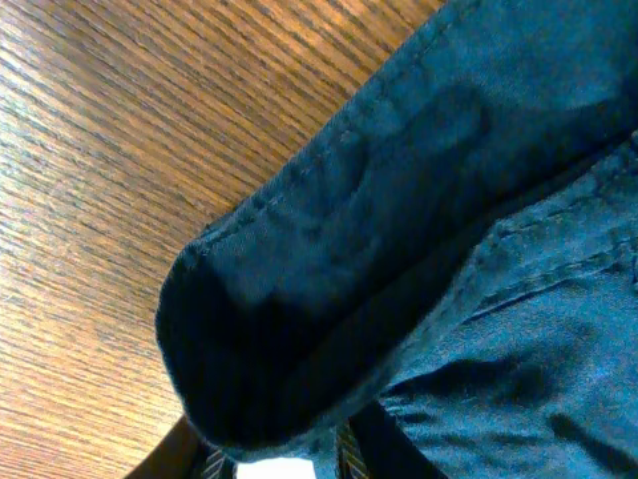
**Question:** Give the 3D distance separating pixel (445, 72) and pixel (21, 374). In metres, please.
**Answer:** approx 0.103 metres

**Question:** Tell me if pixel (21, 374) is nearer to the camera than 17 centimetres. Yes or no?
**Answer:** yes

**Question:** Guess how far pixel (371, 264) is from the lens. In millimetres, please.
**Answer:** Its depth is about 85 millimetres.

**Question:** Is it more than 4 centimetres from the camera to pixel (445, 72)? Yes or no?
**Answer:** yes

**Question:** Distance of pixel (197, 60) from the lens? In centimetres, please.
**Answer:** It's 6.4 centimetres away.

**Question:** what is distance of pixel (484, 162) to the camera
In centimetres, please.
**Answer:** 8.0 centimetres, roughly.

